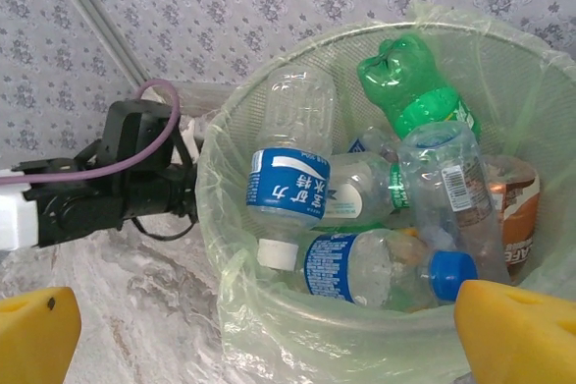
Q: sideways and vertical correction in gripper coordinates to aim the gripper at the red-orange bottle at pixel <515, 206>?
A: Go 19.3 cm right and 8.6 cm down.
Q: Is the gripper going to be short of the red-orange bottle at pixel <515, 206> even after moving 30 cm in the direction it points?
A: No
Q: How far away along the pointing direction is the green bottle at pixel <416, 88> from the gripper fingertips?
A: About 23.7 cm along the axis.
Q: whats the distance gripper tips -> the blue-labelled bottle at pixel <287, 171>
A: About 19.5 cm straight-line.
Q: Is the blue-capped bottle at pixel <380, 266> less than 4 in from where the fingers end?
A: No
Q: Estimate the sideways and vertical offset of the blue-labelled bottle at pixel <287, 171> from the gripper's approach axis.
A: Go 1.7 cm right and 5.9 cm down.
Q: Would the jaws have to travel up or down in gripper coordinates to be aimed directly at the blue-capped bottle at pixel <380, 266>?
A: It's down in the gripper's frame.
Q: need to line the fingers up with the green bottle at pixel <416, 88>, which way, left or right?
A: It's right for the green bottle at pixel <416, 88>.
